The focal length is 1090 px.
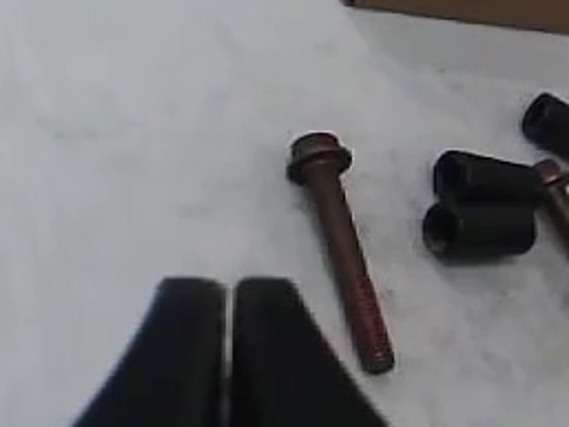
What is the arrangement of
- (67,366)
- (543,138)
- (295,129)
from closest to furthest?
(67,366) < (295,129) < (543,138)

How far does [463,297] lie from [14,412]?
14.7 cm

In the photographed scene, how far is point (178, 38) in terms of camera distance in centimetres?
35.4

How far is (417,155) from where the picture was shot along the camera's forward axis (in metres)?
0.373

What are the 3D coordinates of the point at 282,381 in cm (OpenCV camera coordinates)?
(0.0, 1.4, 9.5)

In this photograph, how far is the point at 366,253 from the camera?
332mm

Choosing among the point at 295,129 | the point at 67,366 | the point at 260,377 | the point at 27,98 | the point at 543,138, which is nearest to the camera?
the point at 260,377

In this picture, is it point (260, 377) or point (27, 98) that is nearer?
point (260, 377)

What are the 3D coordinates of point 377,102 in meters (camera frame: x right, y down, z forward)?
(0.033, -0.039, 0.382)

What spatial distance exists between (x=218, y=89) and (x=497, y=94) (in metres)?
0.127

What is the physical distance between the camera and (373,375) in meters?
0.303

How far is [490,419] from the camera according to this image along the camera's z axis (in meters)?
0.316

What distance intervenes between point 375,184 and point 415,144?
3.2 cm

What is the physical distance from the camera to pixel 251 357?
0.327 ft

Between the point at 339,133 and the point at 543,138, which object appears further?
the point at 543,138

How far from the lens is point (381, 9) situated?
0.418 m

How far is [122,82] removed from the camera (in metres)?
0.328

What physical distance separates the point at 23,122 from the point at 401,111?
0.142 metres

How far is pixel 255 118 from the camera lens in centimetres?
34.6

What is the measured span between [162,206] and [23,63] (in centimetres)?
6.1

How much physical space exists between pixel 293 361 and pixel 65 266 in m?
0.190

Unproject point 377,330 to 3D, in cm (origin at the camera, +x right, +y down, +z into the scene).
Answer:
(2.5, 3.1, 30.1)

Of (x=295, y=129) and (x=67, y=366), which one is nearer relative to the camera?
(x=67, y=366)
